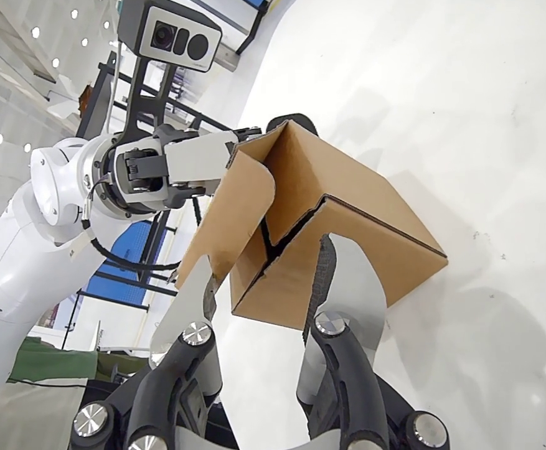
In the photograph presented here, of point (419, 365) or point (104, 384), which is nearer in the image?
point (419, 365)

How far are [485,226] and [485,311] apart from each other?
0.040m

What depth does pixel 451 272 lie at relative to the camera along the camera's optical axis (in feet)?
0.463

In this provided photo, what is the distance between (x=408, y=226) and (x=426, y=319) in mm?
47

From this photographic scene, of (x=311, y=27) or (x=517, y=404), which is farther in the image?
(x=311, y=27)

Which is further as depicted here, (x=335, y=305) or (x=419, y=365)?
(x=419, y=365)

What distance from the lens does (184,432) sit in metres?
0.060

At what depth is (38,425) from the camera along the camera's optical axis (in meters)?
0.559

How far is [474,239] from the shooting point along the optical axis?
0.450ft

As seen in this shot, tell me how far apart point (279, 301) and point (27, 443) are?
0.750m

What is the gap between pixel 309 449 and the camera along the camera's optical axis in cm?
5.6

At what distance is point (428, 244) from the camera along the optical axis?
143mm

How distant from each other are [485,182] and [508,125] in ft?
0.098

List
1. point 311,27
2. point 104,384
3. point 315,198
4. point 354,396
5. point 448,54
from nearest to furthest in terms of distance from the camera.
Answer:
point 354,396, point 315,198, point 448,54, point 311,27, point 104,384

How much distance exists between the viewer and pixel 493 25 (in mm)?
171

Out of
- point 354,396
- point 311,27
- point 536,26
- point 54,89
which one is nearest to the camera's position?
point 354,396

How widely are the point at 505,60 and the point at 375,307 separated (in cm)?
15.8

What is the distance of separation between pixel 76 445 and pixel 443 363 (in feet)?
0.454

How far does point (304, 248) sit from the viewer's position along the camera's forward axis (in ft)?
0.427

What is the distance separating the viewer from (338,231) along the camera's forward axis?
0.125 m

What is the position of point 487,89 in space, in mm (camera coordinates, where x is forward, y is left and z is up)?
(160, -114, 73)

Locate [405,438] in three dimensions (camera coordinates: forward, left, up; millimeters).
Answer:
(62, -30, -49)

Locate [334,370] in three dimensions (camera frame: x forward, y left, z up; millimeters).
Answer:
(73, -15, -38)
